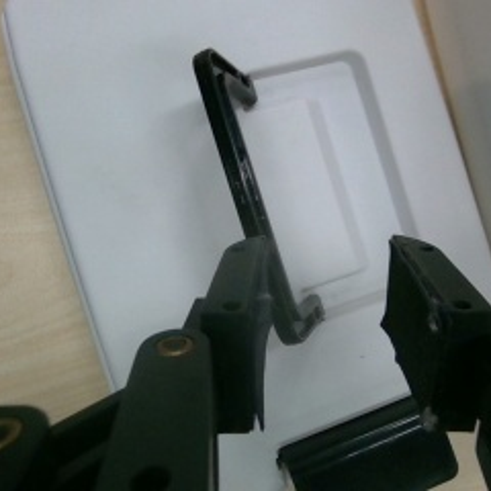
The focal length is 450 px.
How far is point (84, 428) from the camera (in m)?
0.063
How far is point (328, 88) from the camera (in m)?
0.199
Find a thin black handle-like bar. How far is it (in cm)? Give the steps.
Pixel: (224, 84)
Edges: (214, 49), (304, 338)
Apparent size = sqrt((304 - 214)^2 + (338 - 49)^2) = 303 px
Actual size: about 10.7 cm
Depth = focal length * actual size / apparent size = 450 * 10.7 / 303 = 15.9 cm
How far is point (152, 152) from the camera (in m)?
0.185
